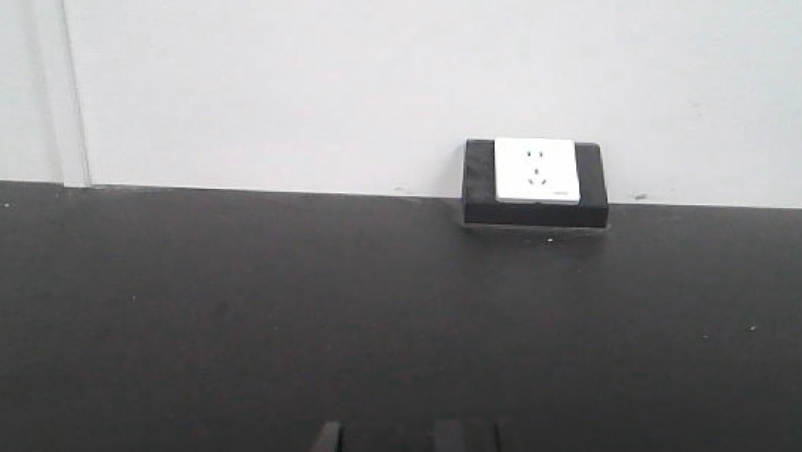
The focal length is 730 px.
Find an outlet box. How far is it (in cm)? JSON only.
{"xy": [535, 170], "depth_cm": 76.5}
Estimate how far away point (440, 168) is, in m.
0.82
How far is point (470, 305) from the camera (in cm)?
57.9
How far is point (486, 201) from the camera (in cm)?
74.6
